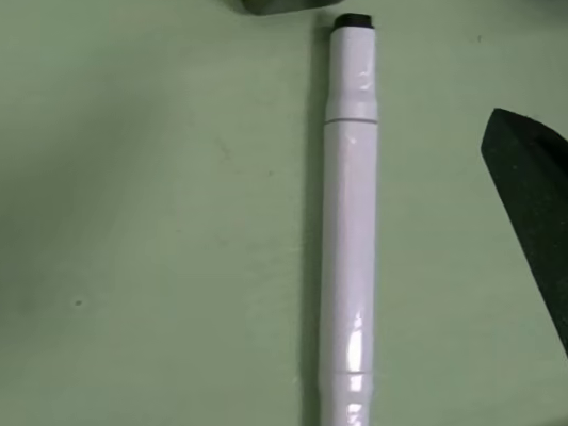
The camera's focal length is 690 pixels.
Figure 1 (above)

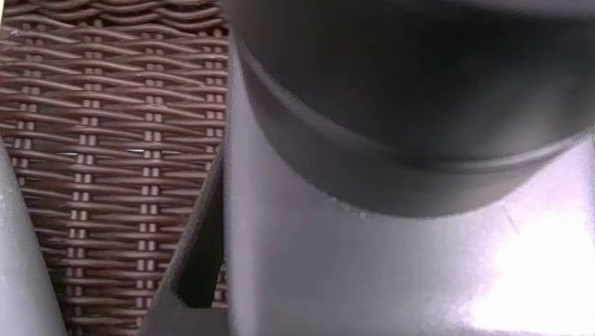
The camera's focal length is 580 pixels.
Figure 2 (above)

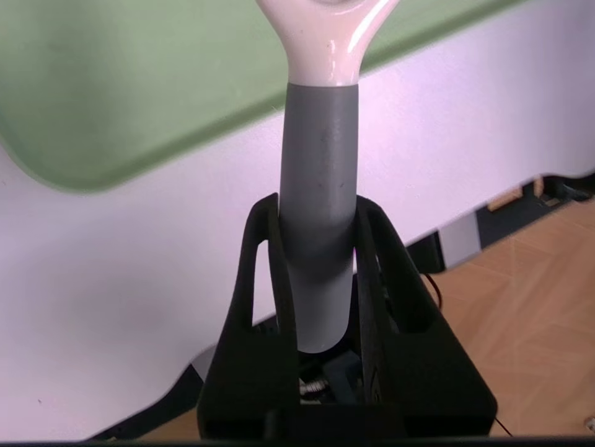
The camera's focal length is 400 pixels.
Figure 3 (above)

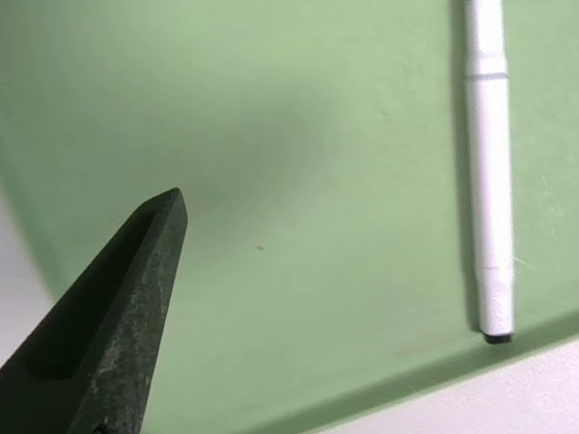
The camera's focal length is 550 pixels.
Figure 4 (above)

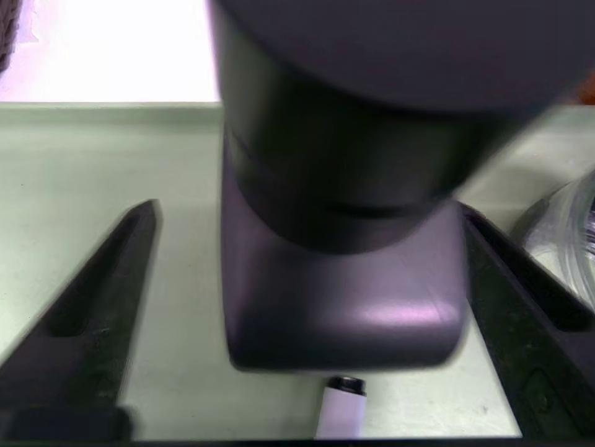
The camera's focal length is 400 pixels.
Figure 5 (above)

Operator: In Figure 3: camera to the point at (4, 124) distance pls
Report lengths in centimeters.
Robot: 19.2 cm.
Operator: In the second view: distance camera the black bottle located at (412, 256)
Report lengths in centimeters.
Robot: 6.3 cm.
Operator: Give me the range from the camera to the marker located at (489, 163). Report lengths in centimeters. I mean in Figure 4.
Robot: 22.1 cm.
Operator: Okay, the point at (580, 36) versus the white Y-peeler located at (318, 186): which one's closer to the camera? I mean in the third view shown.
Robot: The white Y-peeler located at (318, 186).
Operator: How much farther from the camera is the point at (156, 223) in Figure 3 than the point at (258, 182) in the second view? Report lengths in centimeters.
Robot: 17.8 cm.
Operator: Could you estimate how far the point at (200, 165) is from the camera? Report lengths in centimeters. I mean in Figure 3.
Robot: 23.6 cm.
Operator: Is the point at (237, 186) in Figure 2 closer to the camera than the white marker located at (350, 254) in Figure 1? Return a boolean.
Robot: True
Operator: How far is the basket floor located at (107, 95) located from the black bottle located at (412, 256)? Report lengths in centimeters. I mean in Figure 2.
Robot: 15.5 cm.
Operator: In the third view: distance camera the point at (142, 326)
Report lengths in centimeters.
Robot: 26.8 cm.
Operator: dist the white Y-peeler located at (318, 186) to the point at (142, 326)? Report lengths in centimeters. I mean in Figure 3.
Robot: 21.6 cm.
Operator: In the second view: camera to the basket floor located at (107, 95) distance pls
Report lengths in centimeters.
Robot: 19.4 cm.
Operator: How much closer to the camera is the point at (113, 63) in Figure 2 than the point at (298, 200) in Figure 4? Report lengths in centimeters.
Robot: 4.4 cm.
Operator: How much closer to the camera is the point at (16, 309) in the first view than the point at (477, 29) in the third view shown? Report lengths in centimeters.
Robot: 5.7 cm.
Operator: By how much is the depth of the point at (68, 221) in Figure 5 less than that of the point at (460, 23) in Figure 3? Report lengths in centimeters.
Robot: 10.0 cm.
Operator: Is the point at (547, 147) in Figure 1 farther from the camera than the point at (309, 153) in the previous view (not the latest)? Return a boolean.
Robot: False
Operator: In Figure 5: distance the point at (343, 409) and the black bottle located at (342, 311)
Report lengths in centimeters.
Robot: 8.2 cm.
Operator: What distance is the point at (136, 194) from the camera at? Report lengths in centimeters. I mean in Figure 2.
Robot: 18.9 cm.
